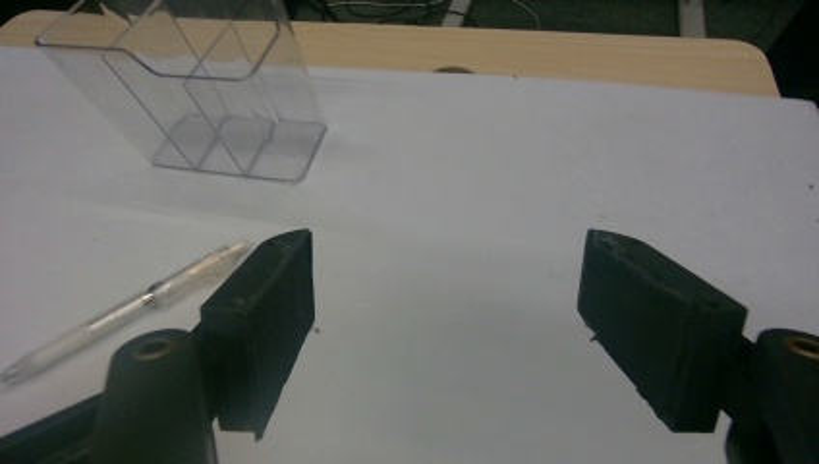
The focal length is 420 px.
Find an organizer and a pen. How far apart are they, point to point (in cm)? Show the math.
Organizer: pixel (186, 89), depth ≈ 24.1 cm
Pen: pixel (178, 285), depth ≈ 25.4 cm
Gap in the image plane ≈ 11.5 cm
Depth gap = 25.4 - 24.1 = 1.3 cm
Straight-line distance = sqrt(gap in the image plane^2 + depth gap^2) = sqrt(11.5^2 + 1.3^2) = 11.6 cm
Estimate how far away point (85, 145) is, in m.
0.338
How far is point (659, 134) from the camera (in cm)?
27.8
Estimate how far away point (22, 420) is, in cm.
22.0
